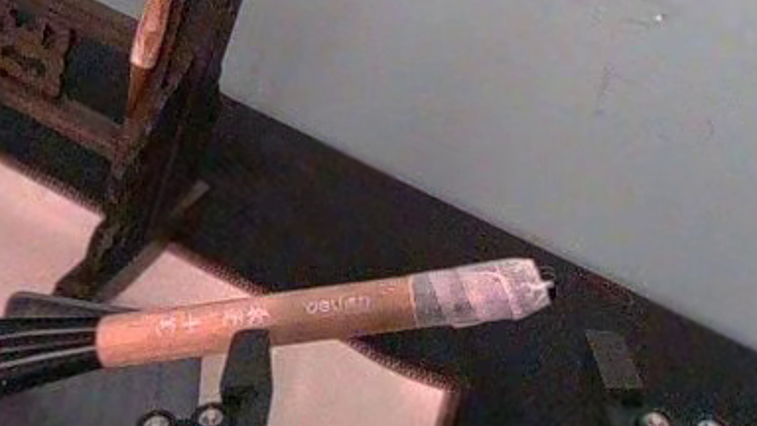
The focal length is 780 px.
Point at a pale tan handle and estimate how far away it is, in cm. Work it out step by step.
Pixel: (472, 294)
Edges: (98, 343), (549, 284)
Span in the image = √((549 − 98)² + (343 − 284)²) = 455 px
Physical span ≈ 11.4 cm
Distance = focal length × physical span ÷ span in the image = 780 × 11.4 ÷ 455 = 19.5 cm
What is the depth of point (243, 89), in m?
0.491
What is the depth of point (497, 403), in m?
0.340
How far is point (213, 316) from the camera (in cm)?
19.5
